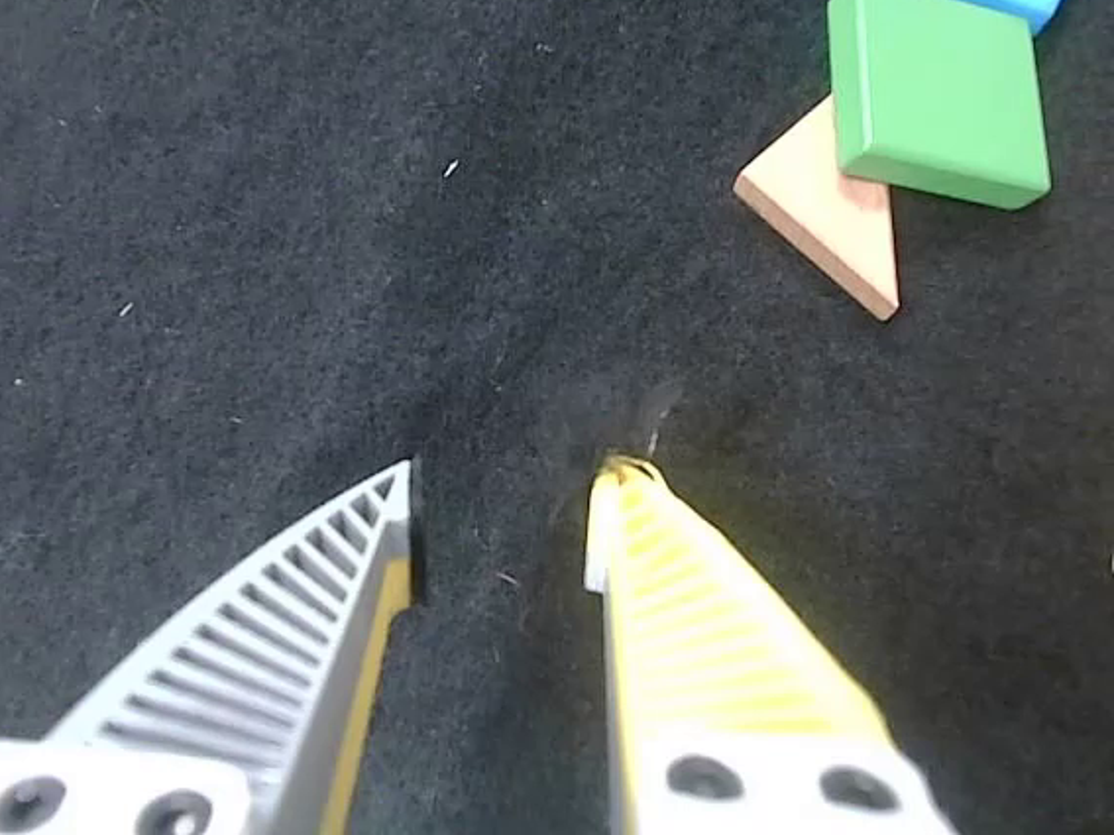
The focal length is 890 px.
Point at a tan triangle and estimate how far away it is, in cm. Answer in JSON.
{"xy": [830, 207], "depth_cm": 14.8}
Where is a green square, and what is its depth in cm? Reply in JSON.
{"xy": [942, 89], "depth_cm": 14.4}
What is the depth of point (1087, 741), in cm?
13.1
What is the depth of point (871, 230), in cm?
14.6
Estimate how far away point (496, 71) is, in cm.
16.9
